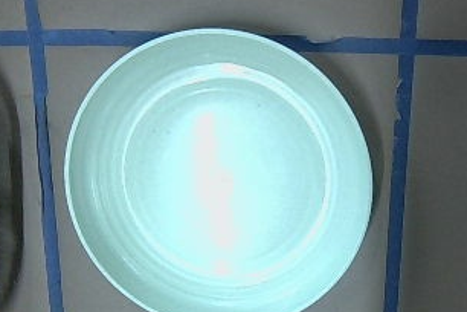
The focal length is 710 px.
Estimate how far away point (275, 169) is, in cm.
46.6
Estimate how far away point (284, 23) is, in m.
0.446
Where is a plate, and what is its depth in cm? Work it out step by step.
Pixel: (220, 164)
Endpoints: (64, 179), (371, 179)
Size in pixels = 371 - 64 = 307 px
Real size ≈ 19.7 cm
Depth = focal length × real size / size in pixels = 710 × 19.7 / 307 = 45.6 cm
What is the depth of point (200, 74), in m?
0.449
